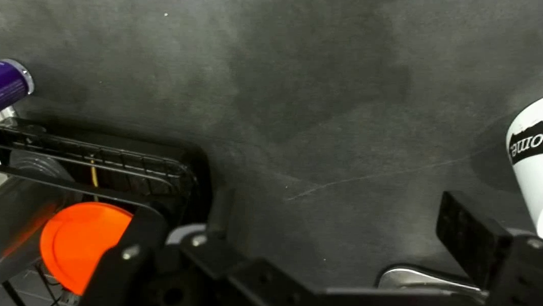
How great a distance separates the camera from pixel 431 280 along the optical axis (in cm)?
43.8

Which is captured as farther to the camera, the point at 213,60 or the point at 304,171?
the point at 304,171

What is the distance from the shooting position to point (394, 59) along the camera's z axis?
0.32 m

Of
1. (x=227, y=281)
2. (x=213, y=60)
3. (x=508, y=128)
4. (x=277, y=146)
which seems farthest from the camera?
(x=277, y=146)

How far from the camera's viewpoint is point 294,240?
48.4 cm

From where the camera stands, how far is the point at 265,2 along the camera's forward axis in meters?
0.32

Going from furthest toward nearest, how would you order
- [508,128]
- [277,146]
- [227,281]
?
1. [277,146]
2. [508,128]
3. [227,281]

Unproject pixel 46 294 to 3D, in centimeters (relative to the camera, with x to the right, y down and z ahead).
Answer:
(-38.7, 24.3, 63.4)

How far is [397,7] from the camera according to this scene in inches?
11.49

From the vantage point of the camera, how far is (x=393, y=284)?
1.527 ft

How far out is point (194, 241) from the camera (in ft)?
0.36

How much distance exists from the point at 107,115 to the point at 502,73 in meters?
0.41

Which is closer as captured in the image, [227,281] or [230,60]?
[227,281]

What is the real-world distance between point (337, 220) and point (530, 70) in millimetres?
241

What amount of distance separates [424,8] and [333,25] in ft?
0.23

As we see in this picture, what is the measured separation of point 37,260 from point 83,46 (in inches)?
11.70

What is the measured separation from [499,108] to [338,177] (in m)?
0.16

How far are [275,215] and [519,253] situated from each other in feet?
1.20

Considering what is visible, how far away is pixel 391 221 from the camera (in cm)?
41.8

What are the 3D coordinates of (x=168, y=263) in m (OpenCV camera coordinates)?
(-0.031, 0.033, 0.110)

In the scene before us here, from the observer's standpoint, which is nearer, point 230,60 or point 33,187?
point 230,60

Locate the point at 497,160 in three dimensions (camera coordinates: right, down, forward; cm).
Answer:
(20.6, 0.7, 34.0)

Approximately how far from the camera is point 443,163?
358 mm
